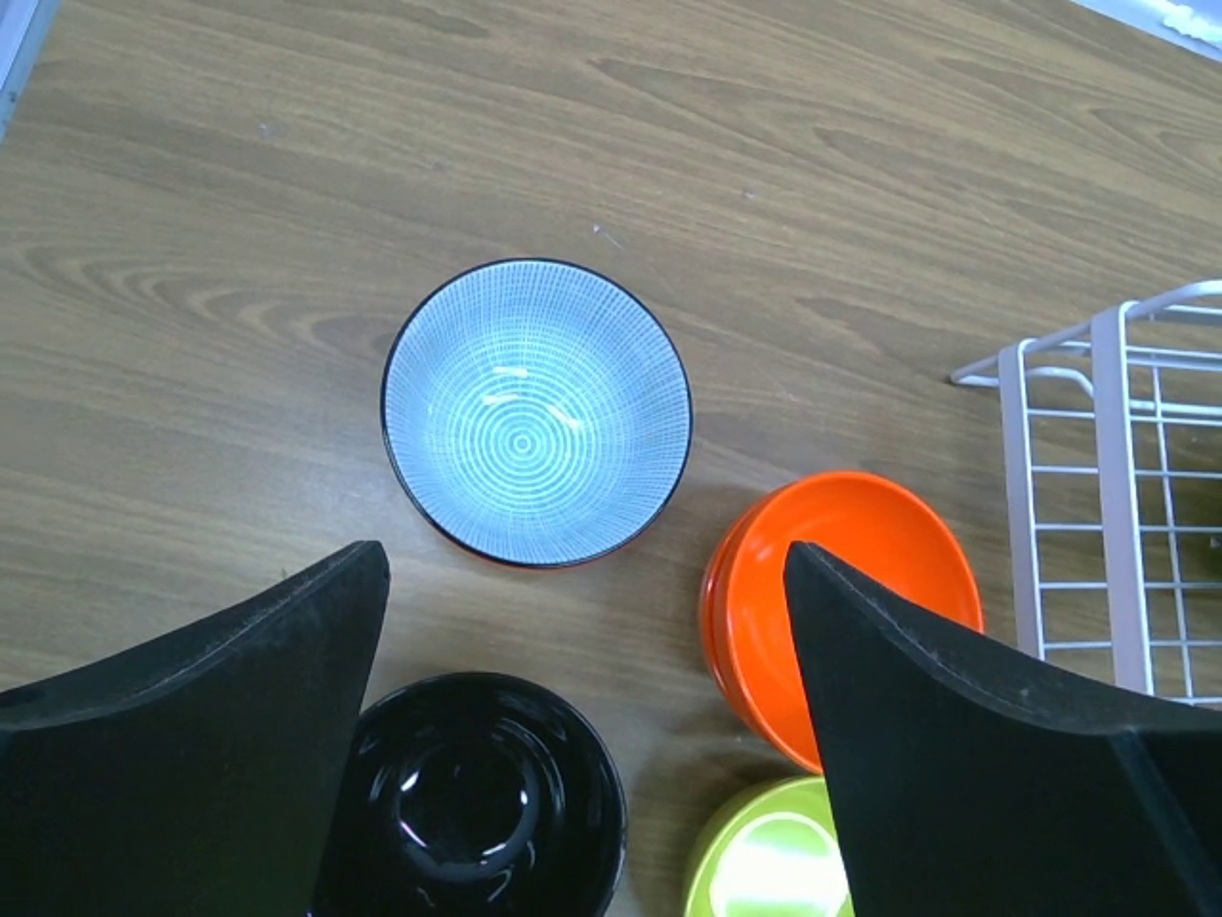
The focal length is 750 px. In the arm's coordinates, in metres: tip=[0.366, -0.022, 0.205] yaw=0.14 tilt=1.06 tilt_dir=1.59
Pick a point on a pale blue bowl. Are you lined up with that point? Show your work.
Pale blue bowl: at (537, 400)
Spot straight below the gripper: (515, 584)
Gap right in the picture ≈ 0.005 m
Gap up in the picture ≈ 0.072 m
Picture right, in the arm's axes = (cos(yaw), sin(yaw)) = (cos(0.14), sin(0.14)) = (0.990, 0.140)
Picture up, in the arm's axes = (-sin(yaw), cos(yaw)) = (-0.140, 0.990)
Move = gap right × picture right + gap up × picture up = 0.005 × (0.990, 0.140) + 0.072 × (-0.140, 0.990) = (-0.005, 0.072) m
Goal = tip + move = (0.366, -0.022) + (-0.005, 0.072) = (0.361, 0.050) m
Distance to move = √((-0.005)² + 0.072²) = 0.072 m
Lined up (within 0.02 m)? 0.072 ≥ 0.02, so no
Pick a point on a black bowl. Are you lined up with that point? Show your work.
Black bowl: at (482, 797)
Spot straight below the gripper: (515, 584)
Gap right in the picture ≈ -0.013 m
Gap up in the picture ≈ -0.086 m
Picture right, in the arm's axes = (cos(yaw), sin(yaw)) = (cos(0.14), sin(0.14)) = (0.990, 0.140)
Picture up, in the arm's axes = (-sin(yaw), cos(yaw)) = (-0.140, 0.990)
Move = gap right × picture right + gap up × picture up = -0.013 × (0.990, 0.140) + (-0.086) × (-0.140, 0.990) = (-0.001, -0.087) m
Goal = tip + move = (0.366, -0.022) + (-0.001, -0.087) = (0.365, -0.109) m
Distance to move = √((-0.001)² + (-0.087)²) = 0.087 m
Lined up (within 0.02 m)? 0.087 ≥ 0.02, so no
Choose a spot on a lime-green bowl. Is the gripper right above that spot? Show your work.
Lime-green bowl: at (766, 854)
Spot straight below the gripper: (515, 584)
Gap right in the picture ≈ 0.111 m
Gap up in the picture ≈ -0.119 m
Picture right, in the arm's axes = (cos(yaw), sin(yaw)) = (cos(0.14), sin(0.14)) = (0.990, 0.140)
Picture up, in the arm's axes = (-sin(yaw), cos(yaw)) = (-0.140, 0.990)
Move = gap right × picture right + gap up × picture up = 0.111 × (0.990, 0.140) + (-0.119) × (-0.140, 0.990) = (0.127, -0.102) m
Goal = tip + move = (0.366, -0.022) + (0.127, -0.102) = (0.493, -0.124) m
Distance to move = √(0.127² + (-0.102)²) = 0.163 m
Lined up (within 0.02 m)? 0.163 ≥ 0.02, so no
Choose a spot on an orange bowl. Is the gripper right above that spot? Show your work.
Orange bowl: at (863, 516)
Spot straight below the gripper: (515, 584)
Gap right in the picture ≈ 0.135 m
Gap up in the picture ≈ 0.024 m
Picture right, in the arm's axes = (cos(yaw), sin(yaw)) = (cos(0.14), sin(0.14)) = (0.990, 0.140)
Picture up, in the arm's axes = (-sin(yaw), cos(yaw)) = (-0.140, 0.990)
Move = gap right × picture right + gap up × picture up = 0.135 × (0.990, 0.140) + 0.024 × (-0.140, 0.990) = (0.130, 0.043) m
Goal = tip + move = (0.366, -0.022) + (0.130, 0.043) = (0.496, 0.021) m
Distance to move = √(0.130² + 0.043²) = 0.137 m
Lined up (within 0.02 m)? 0.137 ≥ 0.02, so no
